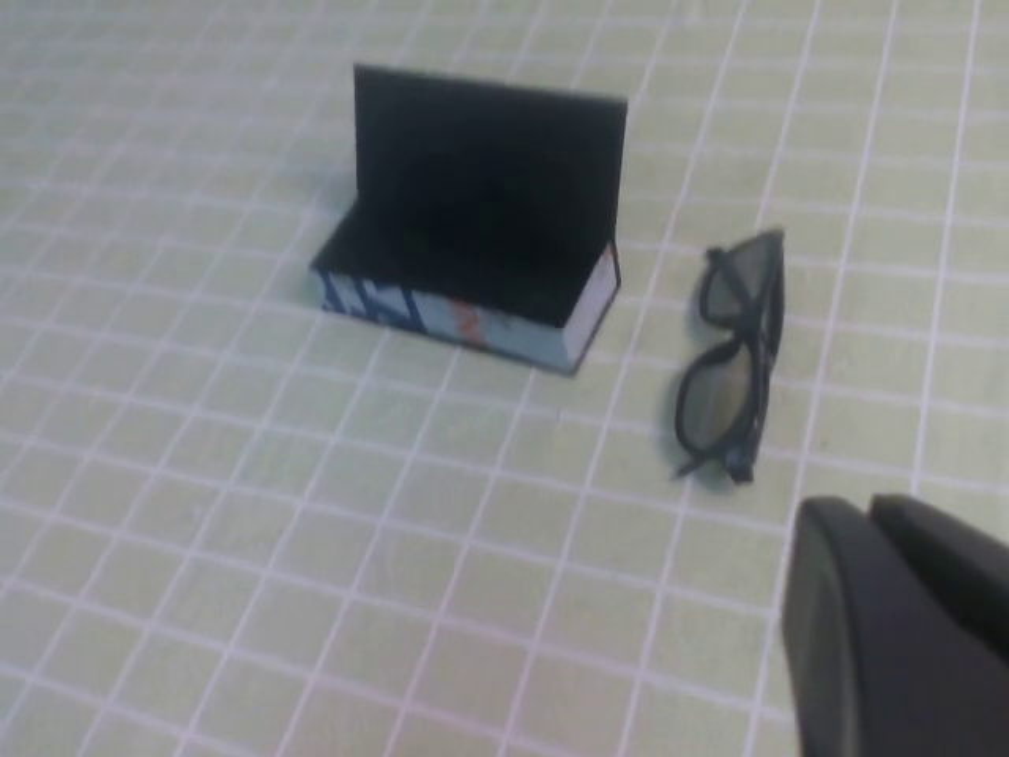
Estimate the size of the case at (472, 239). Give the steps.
Actual size ≈ 13.9 cm
Edge pixels: (450, 342), (507, 86)
Size in pixels = √((507 - 450)² + (342 - 86)²) = 262 px
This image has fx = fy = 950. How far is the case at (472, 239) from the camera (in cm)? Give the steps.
Distance from the camera = focal length · actual size / size in pixels = 950 · 13.9 / 262 = 50.4 cm
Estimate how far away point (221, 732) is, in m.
0.44
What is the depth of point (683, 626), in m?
0.42
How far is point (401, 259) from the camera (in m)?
0.54
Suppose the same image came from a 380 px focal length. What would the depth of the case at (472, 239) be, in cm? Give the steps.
Distance from the camera = focal length · actual size / size in pixels = 380 · 13.9 / 262 = 20.2 cm
